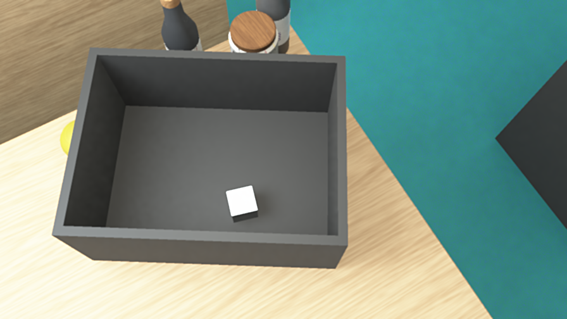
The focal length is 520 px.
How far is the point at (x=311, y=265) from me, looking through this camera (cm)?
=> 84.0
How far into the scene is the cube at (x=242, y=204), counting from the camera (cm)?
=> 85.5
Check which of the point at (x=71, y=108) and the point at (x=87, y=202) is farther from the camera.
=> point at (x=71, y=108)
What depth does the camera see the point at (x=396, y=300) at (cm)?
=> 84.3
